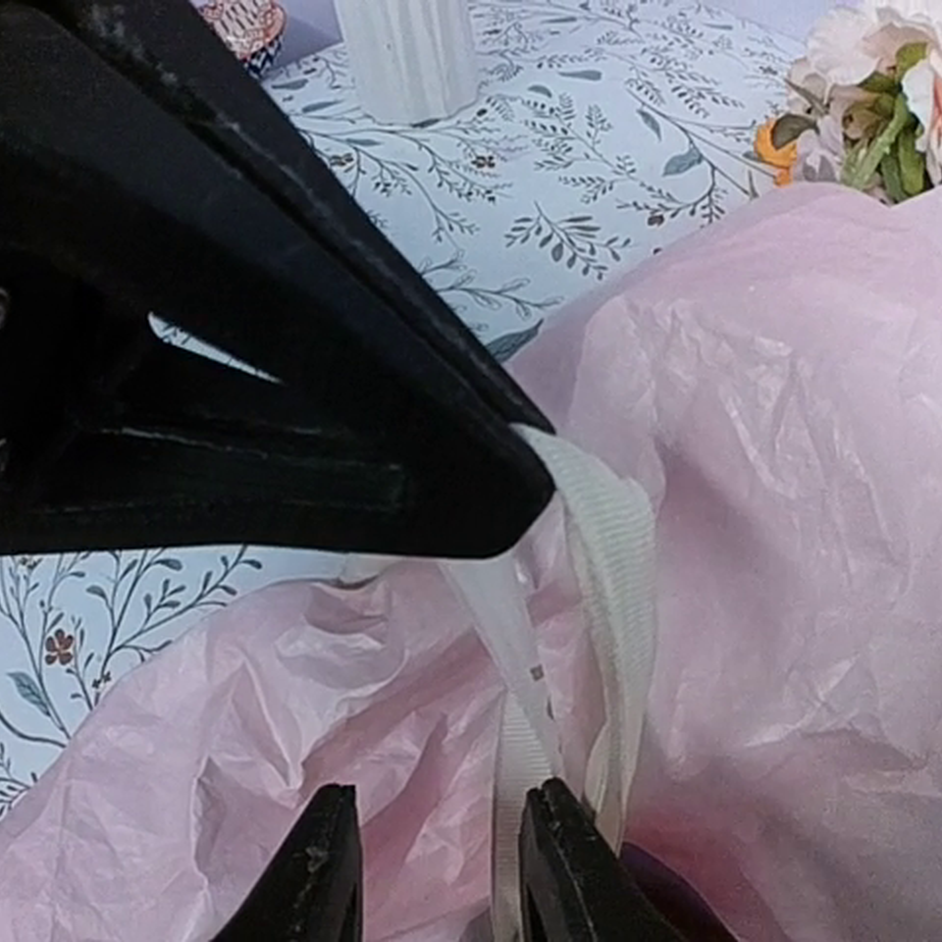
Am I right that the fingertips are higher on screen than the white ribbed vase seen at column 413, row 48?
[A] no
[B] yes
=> A
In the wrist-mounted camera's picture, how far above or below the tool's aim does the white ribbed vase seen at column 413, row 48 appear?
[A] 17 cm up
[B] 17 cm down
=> A
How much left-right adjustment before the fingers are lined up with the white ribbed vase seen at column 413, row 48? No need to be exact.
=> 1 cm to the left
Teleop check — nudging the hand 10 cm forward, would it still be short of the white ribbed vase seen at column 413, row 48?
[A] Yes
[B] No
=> A
